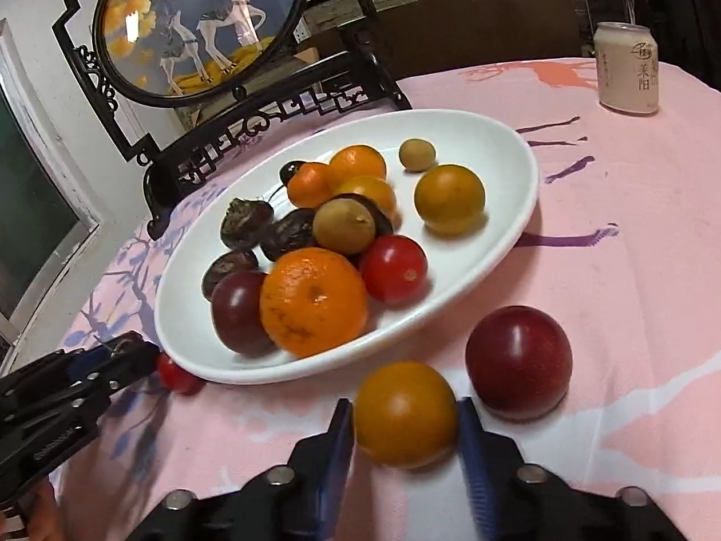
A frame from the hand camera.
After turning this image 90 degrees to the right, is the dark red plum in the top or bottom half?
Options: bottom | top
bottom
Would moving the yellow-orange tomato at [406, 414] rightward in the camera view bring it horizontally closer to the dark red plum?
Options: no | yes
yes
